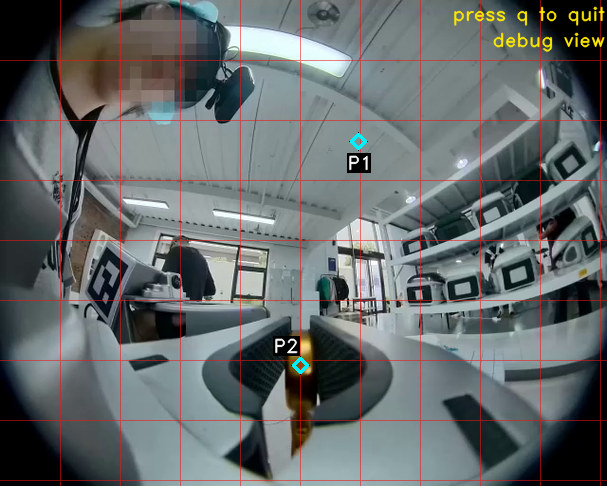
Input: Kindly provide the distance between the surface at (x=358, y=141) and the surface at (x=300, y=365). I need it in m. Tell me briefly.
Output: I'd say 1.97 m.
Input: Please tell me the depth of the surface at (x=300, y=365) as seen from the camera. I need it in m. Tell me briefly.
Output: 0.08 m or so.
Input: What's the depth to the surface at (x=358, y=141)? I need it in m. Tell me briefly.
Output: Its depth is about 1.44 m.
